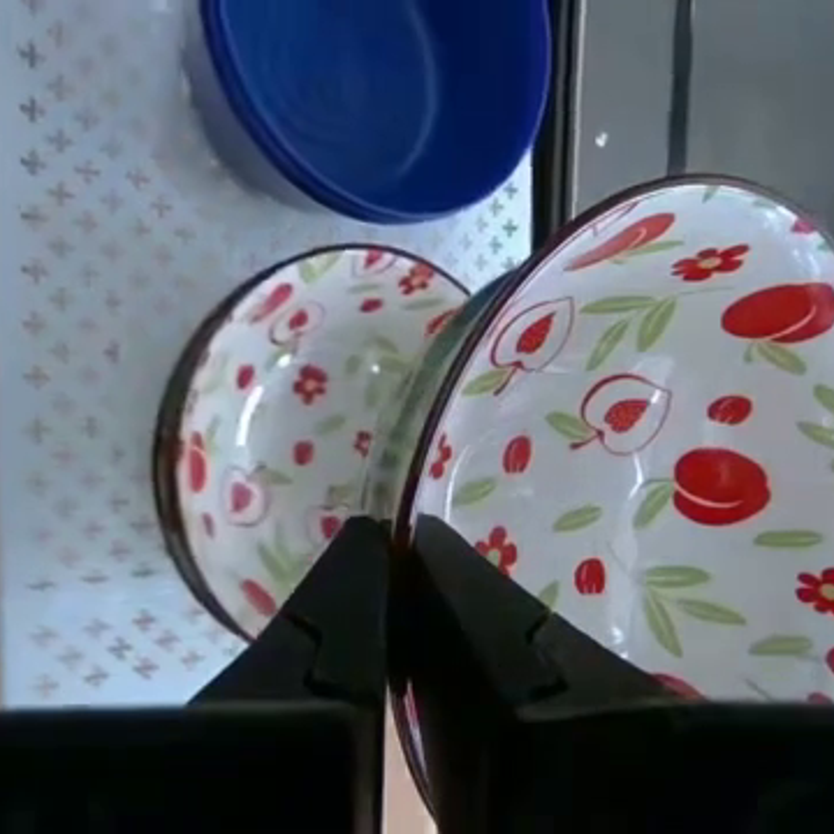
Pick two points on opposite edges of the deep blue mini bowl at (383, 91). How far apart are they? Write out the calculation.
True size ≈ 11.6 cm
Edge pixels: (202, 111), (540, 111)
Size in the image = 540 − 202 = 338 px
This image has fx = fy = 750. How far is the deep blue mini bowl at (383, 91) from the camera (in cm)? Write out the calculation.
Distance = focal length × true size ÷ size in the image = 750 × 11.6 ÷ 338 = 25.7 cm
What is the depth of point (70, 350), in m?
0.233
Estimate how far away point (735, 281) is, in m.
0.145
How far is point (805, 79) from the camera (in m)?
2.225
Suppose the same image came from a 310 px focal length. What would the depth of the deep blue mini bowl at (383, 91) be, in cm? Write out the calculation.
Distance = focal length × true size ÷ size in the image = 310 × 11.6 ÷ 338 = 10.6 cm
